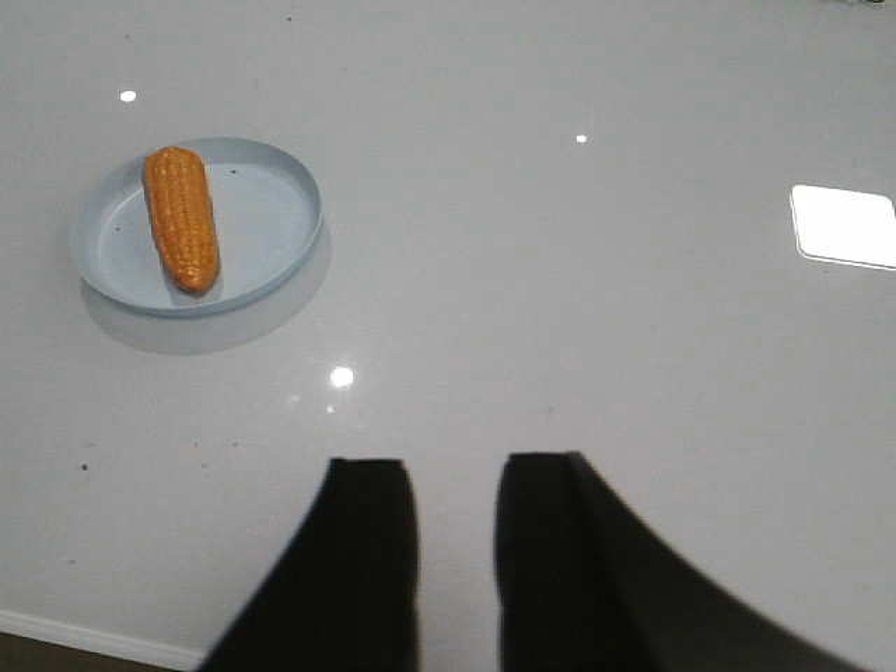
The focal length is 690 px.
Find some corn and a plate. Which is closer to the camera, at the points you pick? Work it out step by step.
Corn: pixel (175, 182), depth ≈ 50.7 cm
Plate: pixel (266, 196), depth ≈ 56.0 cm
Depths: 50.7 < 56.0
Closer: corn
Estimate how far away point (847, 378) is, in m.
0.46
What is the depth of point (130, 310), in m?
0.49
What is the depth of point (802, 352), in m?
0.47
